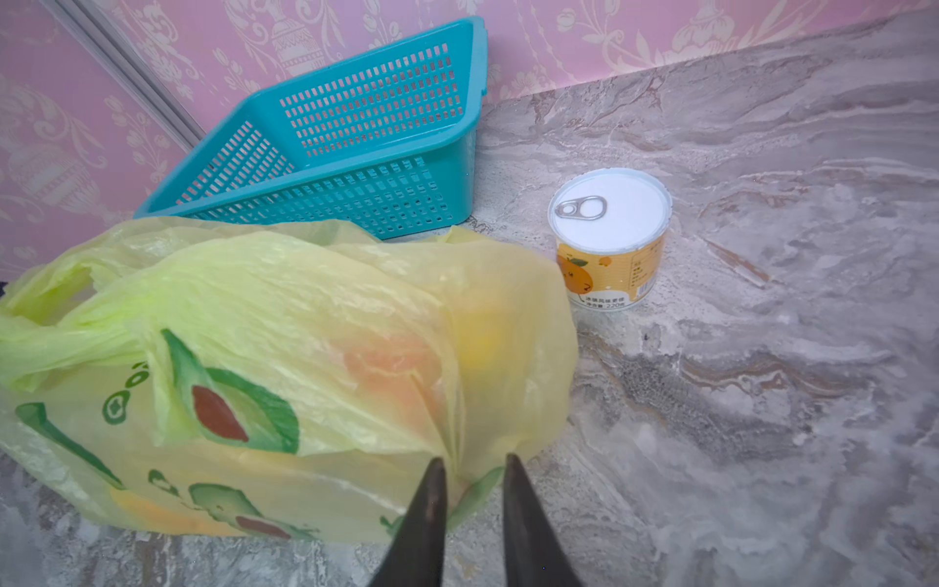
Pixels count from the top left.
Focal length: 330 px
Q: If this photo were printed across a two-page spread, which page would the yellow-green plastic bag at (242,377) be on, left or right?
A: left
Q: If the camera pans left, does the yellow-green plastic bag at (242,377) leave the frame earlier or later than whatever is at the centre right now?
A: later
